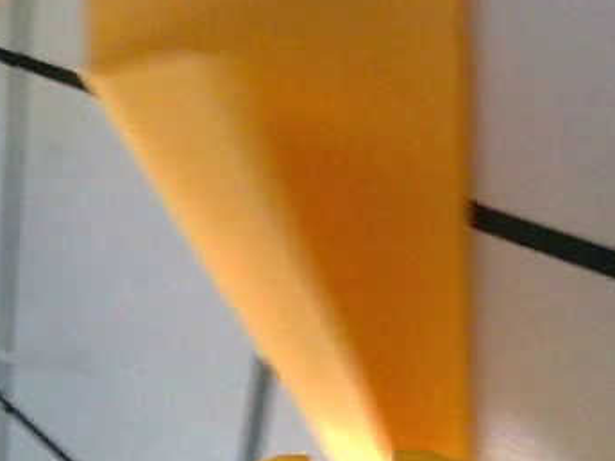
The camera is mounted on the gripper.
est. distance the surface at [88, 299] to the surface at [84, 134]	40 millimeters.
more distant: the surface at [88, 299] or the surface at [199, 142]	The surface at [88, 299].
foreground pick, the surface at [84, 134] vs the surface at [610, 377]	The surface at [610, 377].
